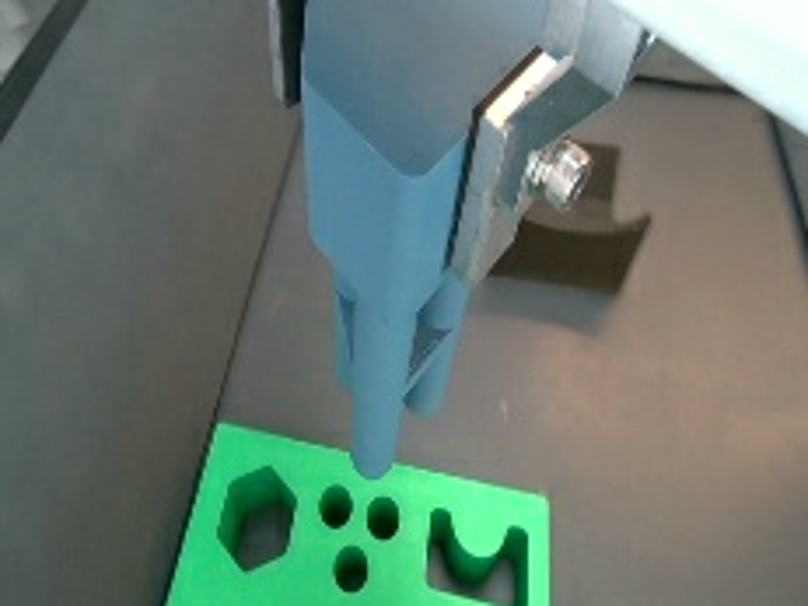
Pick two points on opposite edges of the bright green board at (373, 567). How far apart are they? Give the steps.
Physical size ≈ 23.4 cm
Endpoints: (176, 567), (547, 567)
Size in pixels = 547 - 176 = 371 px
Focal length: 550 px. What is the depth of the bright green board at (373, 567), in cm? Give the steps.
Depth = focal length × physical size / size in pixels = 550 × 23.4 / 371 = 34.7 cm
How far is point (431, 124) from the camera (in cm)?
13.0
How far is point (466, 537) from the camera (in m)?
0.35
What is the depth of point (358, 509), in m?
0.36
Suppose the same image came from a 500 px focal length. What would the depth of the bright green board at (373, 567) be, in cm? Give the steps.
Depth = focal length × physical size / size in pixels = 500 × 23.4 / 371 = 31.5 cm
